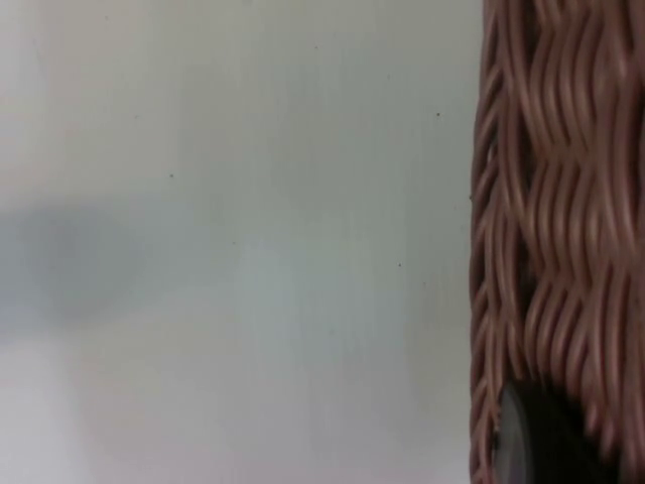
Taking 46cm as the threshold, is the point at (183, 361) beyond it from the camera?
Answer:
No
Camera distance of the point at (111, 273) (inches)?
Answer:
Maybe 8.2in.
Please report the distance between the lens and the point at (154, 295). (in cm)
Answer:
Estimated at 21.5cm.
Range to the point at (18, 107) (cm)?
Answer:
The camera is 18.9cm from the point at (18, 107).
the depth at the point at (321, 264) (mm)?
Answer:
It's 242mm away.
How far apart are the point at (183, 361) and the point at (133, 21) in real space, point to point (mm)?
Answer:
Straight line: 116mm.
